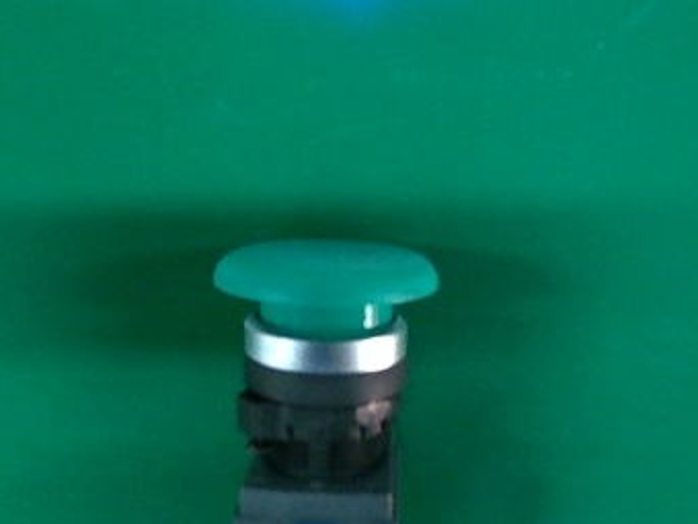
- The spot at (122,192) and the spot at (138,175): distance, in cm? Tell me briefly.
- The 3D distance between the spot at (122,192) and the spot at (138,175) comes to 0.5 cm.
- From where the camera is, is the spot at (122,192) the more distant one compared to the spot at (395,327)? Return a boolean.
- true
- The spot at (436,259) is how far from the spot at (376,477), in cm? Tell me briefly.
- Going straight from the spot at (376,477) to the spot at (436,259) covers 4.5 cm.
